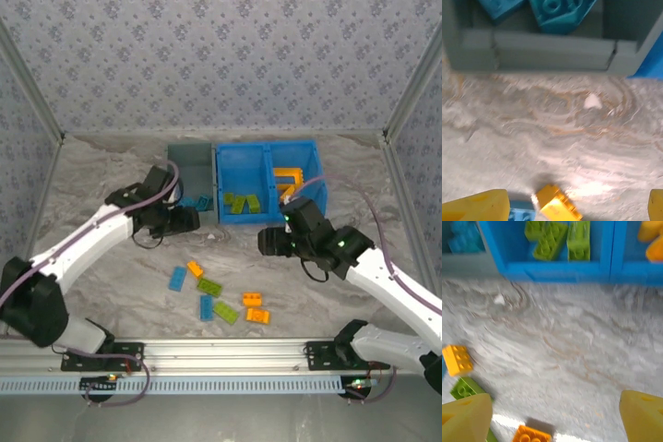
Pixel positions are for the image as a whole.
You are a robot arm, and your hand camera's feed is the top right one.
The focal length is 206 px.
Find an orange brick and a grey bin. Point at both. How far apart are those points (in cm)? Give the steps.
Orange brick: pixel (557, 209), depth ≈ 19.9 cm
Grey bin: pixel (547, 49), depth ≈ 15.0 cm
Difference across the image ≈ 13.8 cm
Depth difference = 19.9 - 15.0 = 4.9 cm
Total distance = √(difference across the image² + depth difference²) = √(13.8² + 4.9²) = 14.6 cm
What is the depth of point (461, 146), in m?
0.19
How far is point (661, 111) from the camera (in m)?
0.27
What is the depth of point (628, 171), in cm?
26.1
